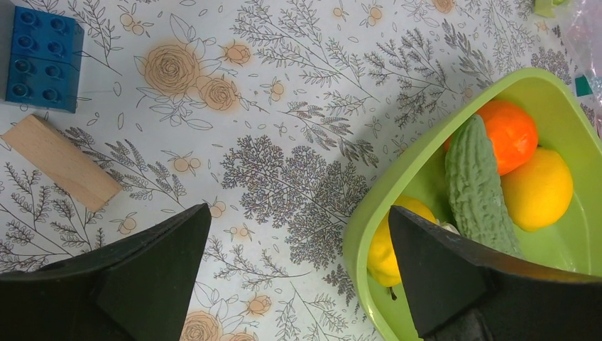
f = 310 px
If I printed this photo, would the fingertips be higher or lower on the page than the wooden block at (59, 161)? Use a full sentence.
In the photo, the fingertips appear lower than the wooden block at (59, 161).
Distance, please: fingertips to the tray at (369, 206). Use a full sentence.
From the end effector fingertips to the tray at (369, 206) it is 9.9 cm.
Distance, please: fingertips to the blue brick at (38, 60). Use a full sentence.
From the end effector fingertips to the blue brick at (38, 60) it is 20.7 cm.
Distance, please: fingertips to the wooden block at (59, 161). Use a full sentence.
From the end effector fingertips to the wooden block at (59, 161) it is 18.0 cm.
